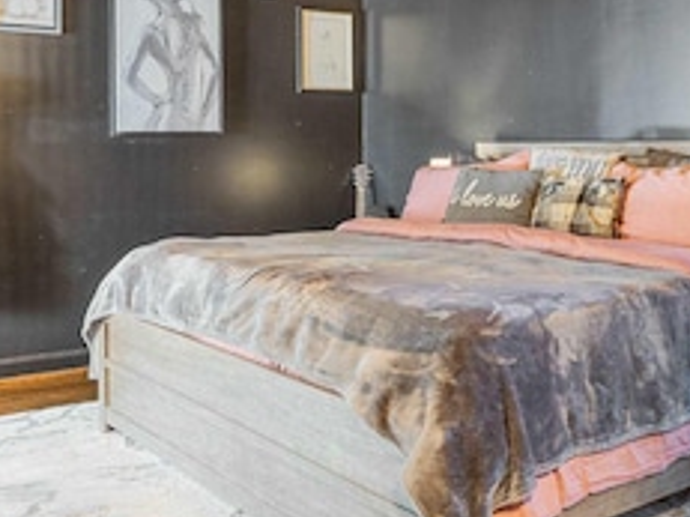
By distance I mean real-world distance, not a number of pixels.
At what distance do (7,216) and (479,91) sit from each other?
8.93 feet

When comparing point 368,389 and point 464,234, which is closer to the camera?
point 368,389

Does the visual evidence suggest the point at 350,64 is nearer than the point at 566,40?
No

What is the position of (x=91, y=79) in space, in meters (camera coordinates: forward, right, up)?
(5.18, -1.42, 1.01)

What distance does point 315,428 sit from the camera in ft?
8.94

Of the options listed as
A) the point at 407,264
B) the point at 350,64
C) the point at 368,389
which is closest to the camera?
the point at 368,389

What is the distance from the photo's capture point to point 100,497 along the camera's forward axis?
3400 millimetres

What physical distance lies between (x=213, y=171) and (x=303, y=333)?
305 centimetres

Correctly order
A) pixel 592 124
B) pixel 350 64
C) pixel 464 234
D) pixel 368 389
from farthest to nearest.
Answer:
pixel 350 64, pixel 592 124, pixel 464 234, pixel 368 389

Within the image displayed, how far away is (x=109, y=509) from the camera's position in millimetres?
3293

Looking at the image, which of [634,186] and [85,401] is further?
[85,401]

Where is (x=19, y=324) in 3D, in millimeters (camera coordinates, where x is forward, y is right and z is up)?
(5088, -1728, -329)

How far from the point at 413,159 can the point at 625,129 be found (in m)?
1.62

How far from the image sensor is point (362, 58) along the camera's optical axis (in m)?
6.18

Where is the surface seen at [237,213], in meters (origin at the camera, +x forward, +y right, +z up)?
(5.81, -0.66, 0.29)

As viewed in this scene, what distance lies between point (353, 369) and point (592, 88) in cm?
282

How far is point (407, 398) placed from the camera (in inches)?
94.0

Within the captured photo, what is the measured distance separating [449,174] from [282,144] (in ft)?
5.01

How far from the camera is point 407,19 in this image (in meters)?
5.90

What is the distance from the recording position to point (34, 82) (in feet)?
16.4

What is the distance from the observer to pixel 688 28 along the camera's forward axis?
4.31m

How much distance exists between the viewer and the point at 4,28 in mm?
4856

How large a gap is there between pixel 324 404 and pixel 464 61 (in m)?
3.35
